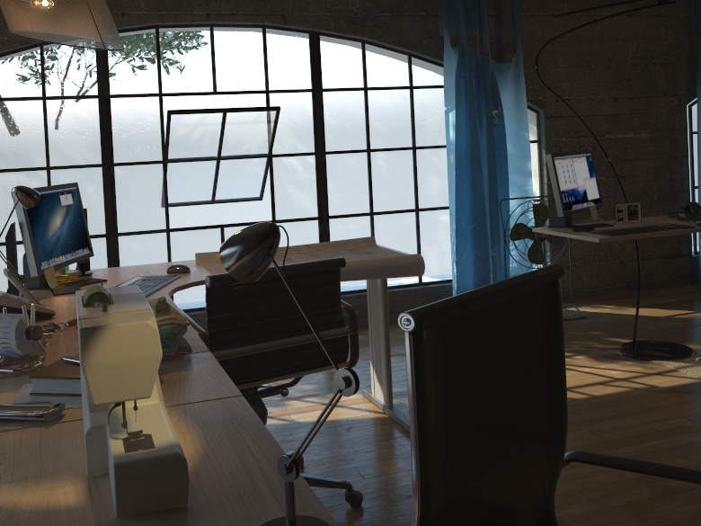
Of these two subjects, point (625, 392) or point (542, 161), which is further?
point (542, 161)

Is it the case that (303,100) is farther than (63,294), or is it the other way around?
(303,100)

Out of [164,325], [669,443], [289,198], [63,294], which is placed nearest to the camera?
[164,325]

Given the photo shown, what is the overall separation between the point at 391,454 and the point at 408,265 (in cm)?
74

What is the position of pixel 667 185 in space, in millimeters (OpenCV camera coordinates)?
(2407, -592, 6089)

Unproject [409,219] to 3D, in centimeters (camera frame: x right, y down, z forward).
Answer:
(112, -83, 1518)

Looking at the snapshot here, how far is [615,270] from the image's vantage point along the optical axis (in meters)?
6.02

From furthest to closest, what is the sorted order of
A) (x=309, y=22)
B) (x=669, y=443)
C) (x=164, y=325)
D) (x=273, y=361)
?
(x=309, y=22) → (x=669, y=443) → (x=273, y=361) → (x=164, y=325)

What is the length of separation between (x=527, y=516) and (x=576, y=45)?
4874mm

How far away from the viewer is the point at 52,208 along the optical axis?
295 centimetres

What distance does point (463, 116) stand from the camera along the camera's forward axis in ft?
17.3

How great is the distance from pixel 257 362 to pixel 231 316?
0.54 ft

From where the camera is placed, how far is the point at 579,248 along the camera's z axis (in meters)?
5.88

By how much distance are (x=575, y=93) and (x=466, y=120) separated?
100 cm

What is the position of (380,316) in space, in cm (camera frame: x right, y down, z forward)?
(13, 24, 365)

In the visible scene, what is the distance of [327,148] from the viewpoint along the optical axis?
1702cm

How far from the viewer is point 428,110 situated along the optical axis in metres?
16.6

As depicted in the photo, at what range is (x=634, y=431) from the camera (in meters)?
3.39

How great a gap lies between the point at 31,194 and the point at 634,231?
2686 mm

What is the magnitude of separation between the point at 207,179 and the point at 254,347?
51.4ft

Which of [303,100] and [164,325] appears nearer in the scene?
[164,325]

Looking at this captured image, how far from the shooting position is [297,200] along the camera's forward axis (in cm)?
1679

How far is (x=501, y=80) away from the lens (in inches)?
210
